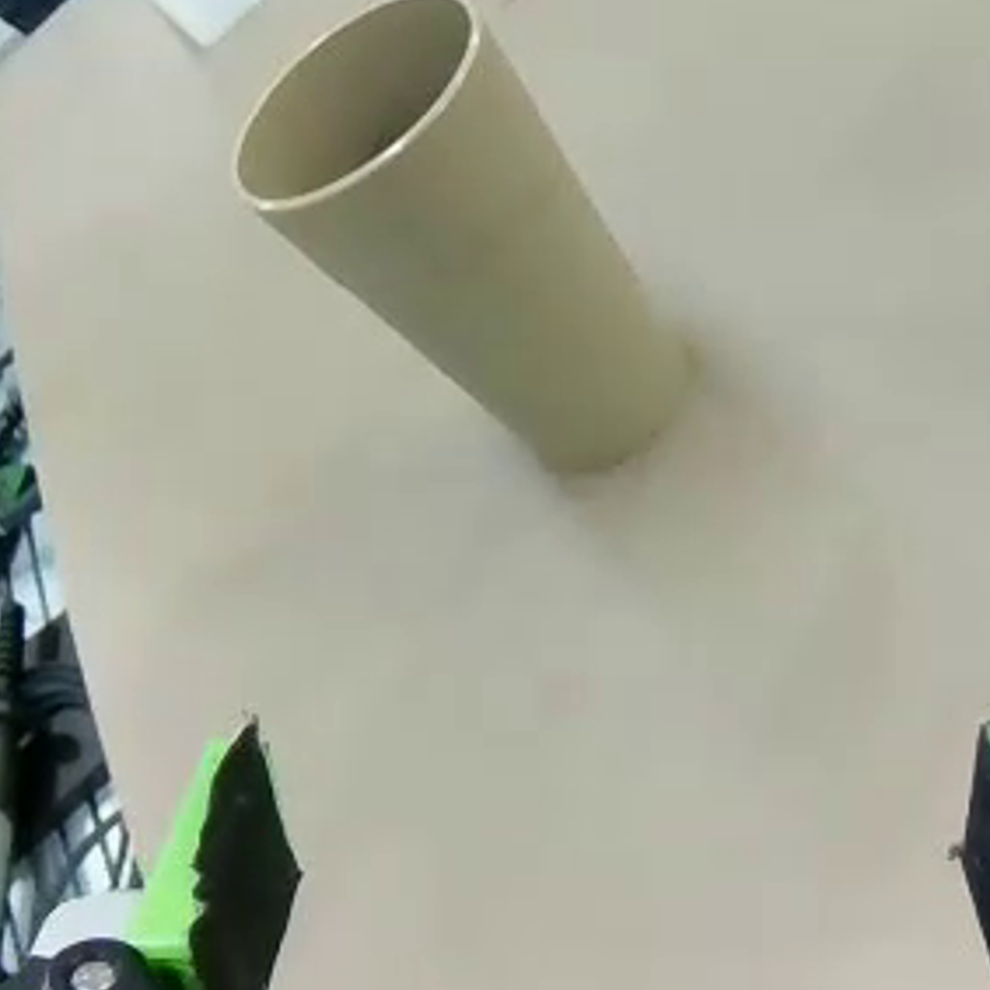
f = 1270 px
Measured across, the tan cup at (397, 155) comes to seven centimetres.
